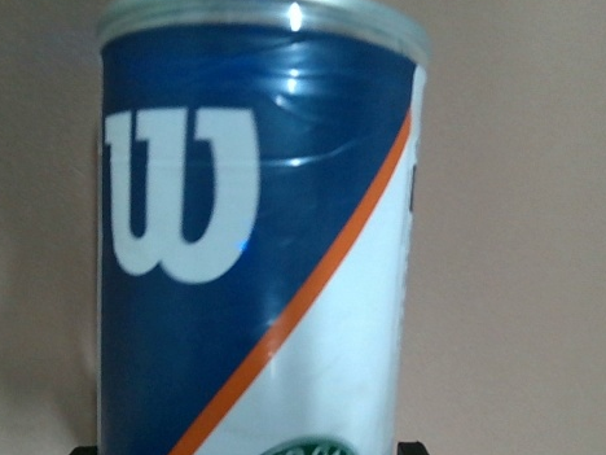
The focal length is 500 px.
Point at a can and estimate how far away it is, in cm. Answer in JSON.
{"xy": [262, 99], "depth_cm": 8.9}
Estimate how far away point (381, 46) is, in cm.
9.5
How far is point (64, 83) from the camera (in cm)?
14.6
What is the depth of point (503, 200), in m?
0.183
